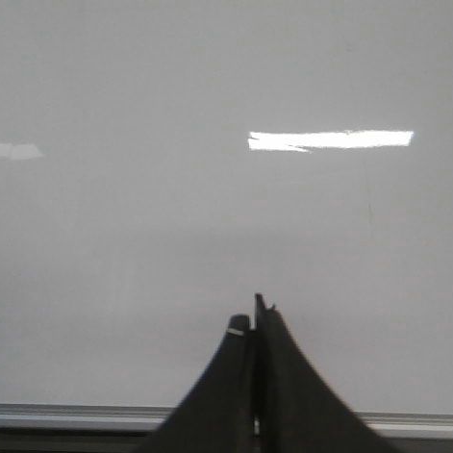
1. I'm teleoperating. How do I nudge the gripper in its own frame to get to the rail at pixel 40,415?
Left by 16.9 cm, then down by 20.7 cm, then forward by 20.1 cm.
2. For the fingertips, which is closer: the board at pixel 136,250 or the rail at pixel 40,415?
The board.
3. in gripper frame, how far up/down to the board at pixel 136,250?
Down by 7.9 cm.
